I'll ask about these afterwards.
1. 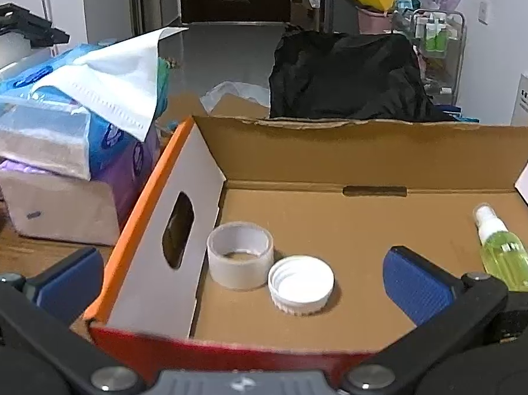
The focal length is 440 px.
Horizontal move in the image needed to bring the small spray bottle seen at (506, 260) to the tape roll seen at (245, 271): left.
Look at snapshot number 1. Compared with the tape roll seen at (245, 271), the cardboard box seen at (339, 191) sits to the right in the photo.
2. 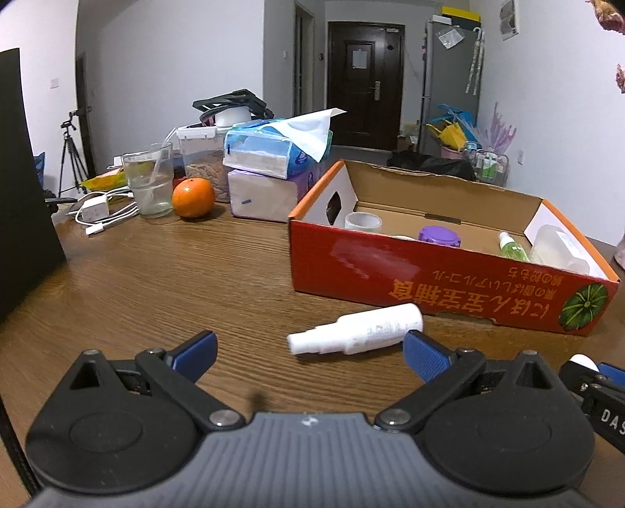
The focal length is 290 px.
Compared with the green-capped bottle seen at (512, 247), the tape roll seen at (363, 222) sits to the left in the photo.
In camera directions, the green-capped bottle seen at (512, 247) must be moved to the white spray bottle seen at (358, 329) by 20 cm to the left, 6 cm down and 9 cm back.
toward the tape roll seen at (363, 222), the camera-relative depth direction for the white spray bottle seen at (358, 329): farther
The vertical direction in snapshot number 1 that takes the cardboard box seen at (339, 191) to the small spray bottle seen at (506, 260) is down.
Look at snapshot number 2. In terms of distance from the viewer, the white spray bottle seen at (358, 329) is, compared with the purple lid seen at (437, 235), closer.
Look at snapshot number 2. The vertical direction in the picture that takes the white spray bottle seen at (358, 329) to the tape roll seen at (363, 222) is up.
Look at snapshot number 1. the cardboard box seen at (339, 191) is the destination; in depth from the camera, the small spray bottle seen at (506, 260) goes farther
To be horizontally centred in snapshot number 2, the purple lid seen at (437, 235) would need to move left.
